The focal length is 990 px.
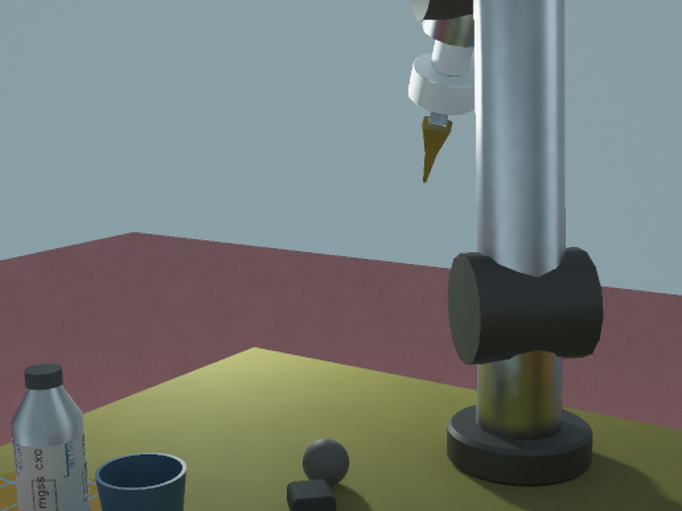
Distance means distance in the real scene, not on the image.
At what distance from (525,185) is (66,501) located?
0.471 metres

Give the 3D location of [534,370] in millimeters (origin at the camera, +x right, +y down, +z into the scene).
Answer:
(173, 103, 896)

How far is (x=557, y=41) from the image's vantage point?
871mm

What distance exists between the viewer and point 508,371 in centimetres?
90.1

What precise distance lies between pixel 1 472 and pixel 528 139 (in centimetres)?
58.0

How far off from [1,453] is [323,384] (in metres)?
0.379

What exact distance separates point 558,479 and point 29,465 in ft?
1.505

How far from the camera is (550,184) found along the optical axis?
2.883ft

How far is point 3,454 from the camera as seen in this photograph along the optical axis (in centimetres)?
97.2

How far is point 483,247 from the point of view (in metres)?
0.905

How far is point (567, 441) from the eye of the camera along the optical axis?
0.904 meters

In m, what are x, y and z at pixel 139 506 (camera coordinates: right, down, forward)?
(-0.144, 0.179, 0.695)

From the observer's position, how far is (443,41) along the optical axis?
1.089 m

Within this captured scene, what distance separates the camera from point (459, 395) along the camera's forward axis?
44.58 inches
